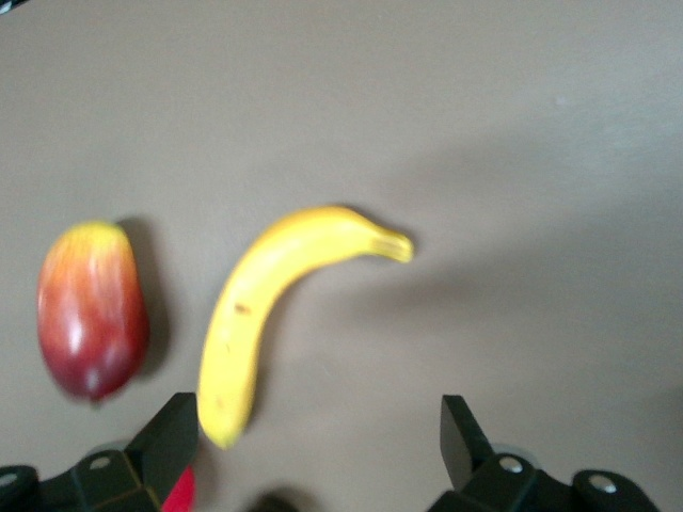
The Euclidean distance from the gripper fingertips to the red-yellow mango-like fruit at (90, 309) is 0.176 m.
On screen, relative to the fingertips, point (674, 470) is lower.
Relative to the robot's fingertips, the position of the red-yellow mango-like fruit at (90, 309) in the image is higher.
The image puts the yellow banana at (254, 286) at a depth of 0.252 m.
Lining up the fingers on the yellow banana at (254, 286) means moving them 0.045 m left and 0.039 m up.
